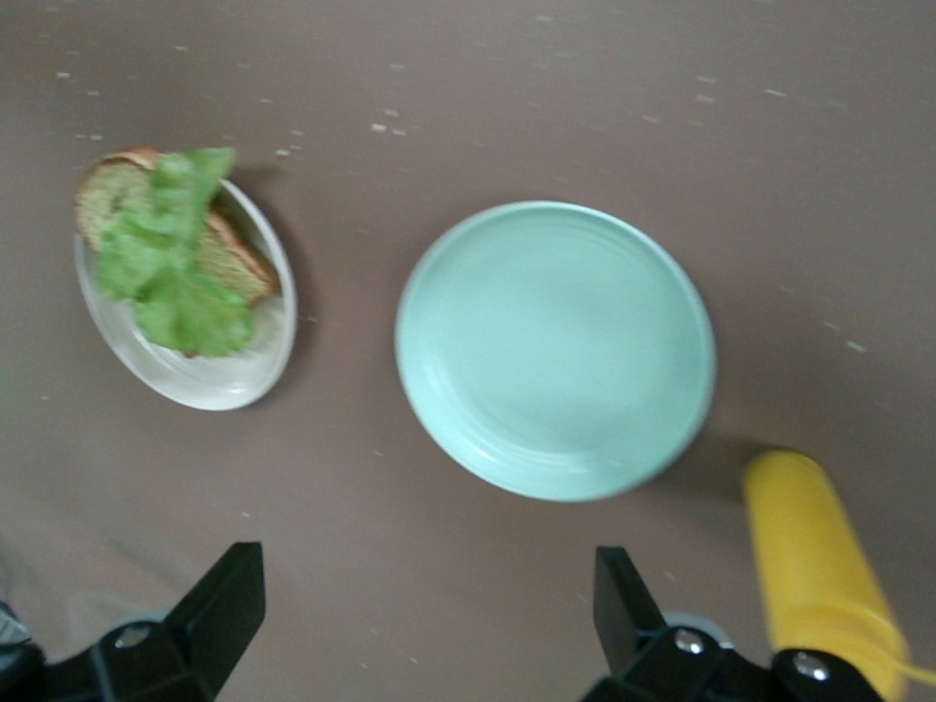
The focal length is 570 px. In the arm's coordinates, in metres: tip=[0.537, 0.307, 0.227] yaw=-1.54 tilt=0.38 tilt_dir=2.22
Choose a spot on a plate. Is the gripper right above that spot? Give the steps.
Plate: pixel (557, 344)
Going straight down, the gripper lands at: (560, 335)
Gap right in the image ≈ -0.001 m
Gap up in the image ≈ -0.007 m
Image right, in the arm's axes = (cos(yaw), sin(yaw)) = (cos(-1.54), sin(-1.54)) = (0.031, -1.000)
Image up, in the arm's axes = (-sin(yaw), cos(yaw)) = (1.000, 0.031)
Move = gap right × image right + gap up × image up = -0.001 × (0.031, -1.000) + (-0.007) × (1.000, 0.031) = (-0.007, 0.001) m
Target = tip + move = (0.537, 0.307) + (-0.007, 0.001) = (0.530, 0.308) m
Length of the move = √((-0.007)² + 0.001²) = 0.007 m
Lined up (within 0.02 m)? 0.007 < 0.02, so yes
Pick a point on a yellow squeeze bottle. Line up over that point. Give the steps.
Yellow squeeze bottle: pixel (824, 598)
Going straight down, the gripper lands at: (560, 335)
Gap right in the image ≈ 0.137 m
Gap up in the image ≈ -0.070 m
Image right, in the arm's axes = (cos(yaw), sin(yaw)) = (cos(-1.54), sin(-1.54)) = (0.031, -1.000)
Image up, in the arm's axes = (-sin(yaw), cos(yaw)) = (1.000, 0.031)
Move = gap right × image right + gap up × image up = 0.137 × (0.031, -1.000) + (-0.070) × (1.000, 0.031) = (-0.066, -0.139) m
Target = tip + move = (0.537, 0.307) + (-0.066, -0.139) = (0.471, 0.168) m
Length of the move = √((-0.066)² + (-0.139)²) = 0.154 m
Lined up to begin with (within 0.02 m)? 0.154 ≥ 0.02, so no
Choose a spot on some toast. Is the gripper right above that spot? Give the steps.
Toast: pixel (114, 183)
Going straight down, the gripper lands at: (560, 335)
Gap right in the image ≈ -0.309 m
Gap up in the image ≈ 0.097 m
Image right, in the arm's axes = (cos(yaw), sin(yaw)) = (cos(-1.54), sin(-1.54)) = (0.031, -1.000)
Image up, in the arm's axes = (-sin(yaw), cos(yaw)) = (1.000, 0.031)
Move = gap right × image right + gap up × image up = -0.309 × (0.031, -1.000) + 0.097 × (1.000, 0.031) = (0.087, 0.312) m
Target = tip + move = (0.537, 0.307) + (0.087, 0.312) = (0.624, 0.619) m
Length of the move = √(0.087² + 0.312²) = 0.324 m
Lined up (within 0.02 m)? 0.324 ≥ 0.02, so no
